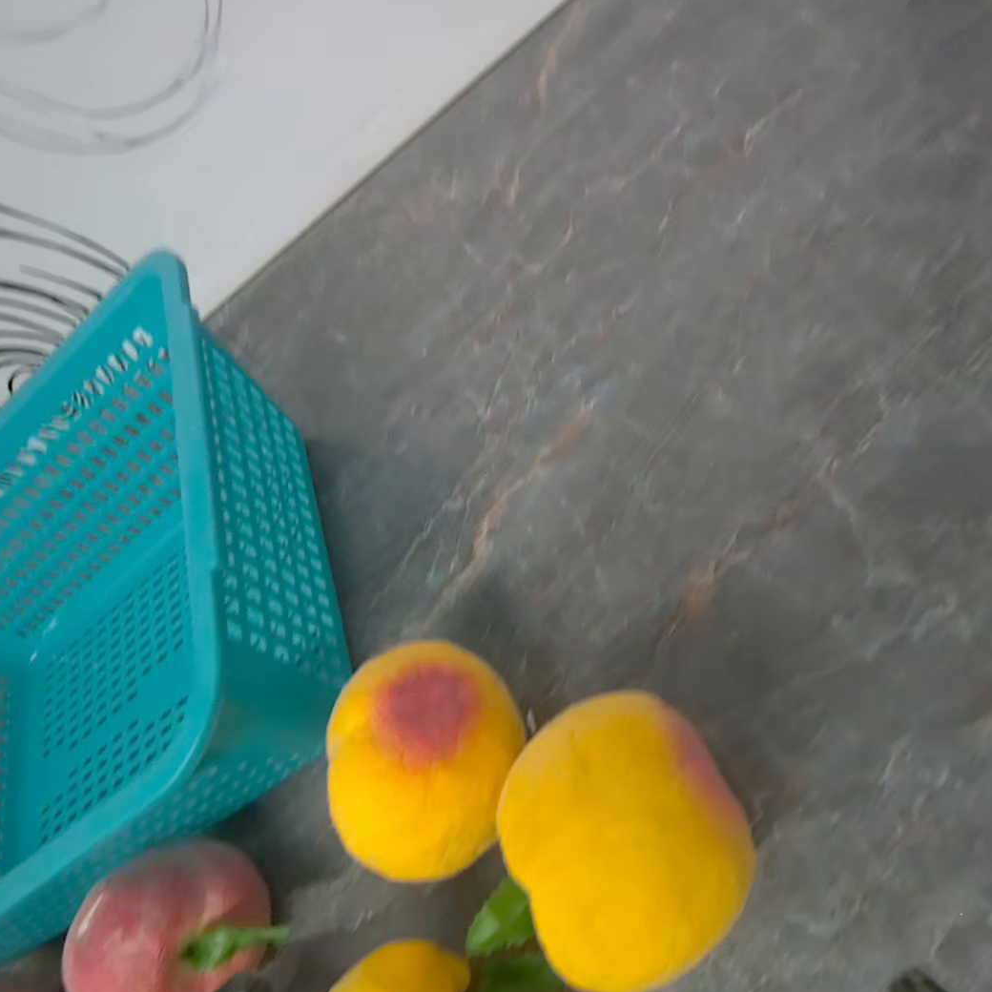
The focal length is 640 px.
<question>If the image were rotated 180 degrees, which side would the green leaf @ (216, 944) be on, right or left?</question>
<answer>Right.</answer>
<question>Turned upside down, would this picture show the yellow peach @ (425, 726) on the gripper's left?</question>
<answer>No.</answer>
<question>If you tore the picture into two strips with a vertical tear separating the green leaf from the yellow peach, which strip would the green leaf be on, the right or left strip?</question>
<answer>Left.</answer>
